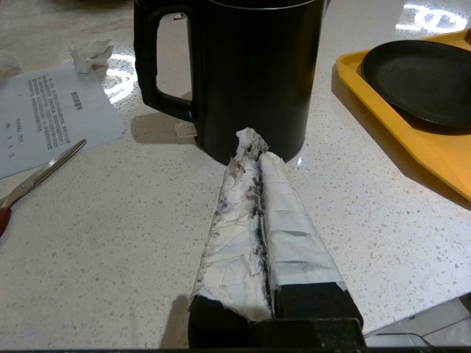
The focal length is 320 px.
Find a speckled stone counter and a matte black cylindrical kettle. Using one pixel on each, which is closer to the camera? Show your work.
Speckled stone counter: pixel (107, 245), depth ≈ 31.9 cm
Matte black cylindrical kettle: pixel (255, 73), depth ≈ 28.6 cm
Comparison: 28.6 < 31.9
Answer: matte black cylindrical kettle
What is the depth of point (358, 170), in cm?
37.2
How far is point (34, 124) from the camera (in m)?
0.429
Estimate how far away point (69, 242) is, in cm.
32.1
